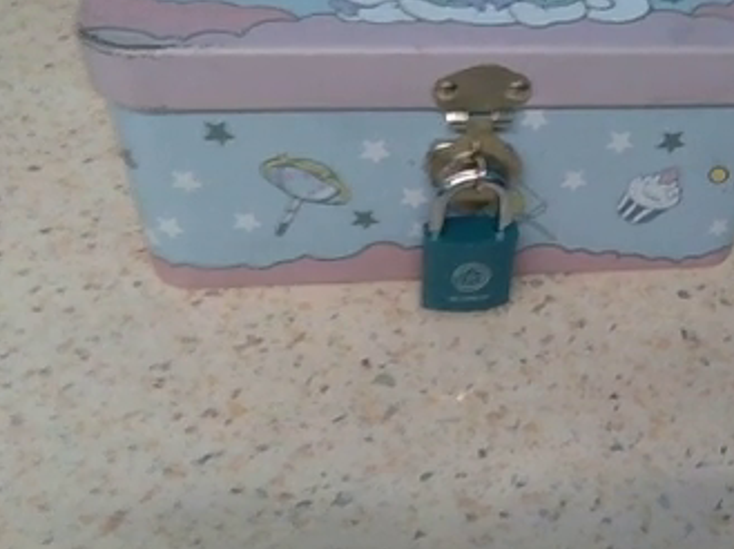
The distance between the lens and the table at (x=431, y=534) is 19.1 centimetres.
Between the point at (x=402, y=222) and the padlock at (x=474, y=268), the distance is 2.2 centimetres.
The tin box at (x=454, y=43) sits 19.5 centimetres from the camera.
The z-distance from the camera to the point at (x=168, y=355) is 22.8 centimetres.
